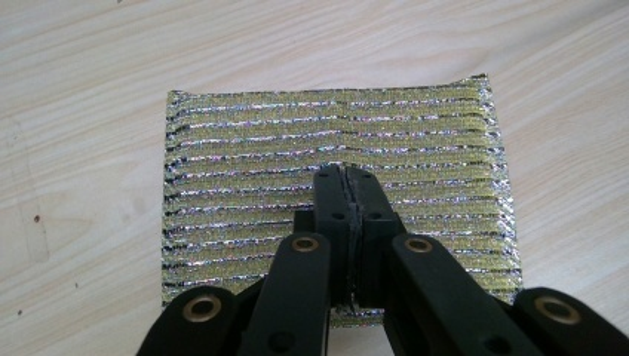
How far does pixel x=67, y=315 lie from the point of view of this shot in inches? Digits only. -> 5.9
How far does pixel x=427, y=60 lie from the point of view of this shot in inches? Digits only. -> 7.6
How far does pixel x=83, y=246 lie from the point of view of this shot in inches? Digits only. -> 6.3
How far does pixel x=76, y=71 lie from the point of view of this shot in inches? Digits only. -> 7.6
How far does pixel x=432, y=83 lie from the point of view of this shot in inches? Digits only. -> 7.3
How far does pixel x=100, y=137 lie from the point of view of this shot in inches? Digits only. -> 7.1
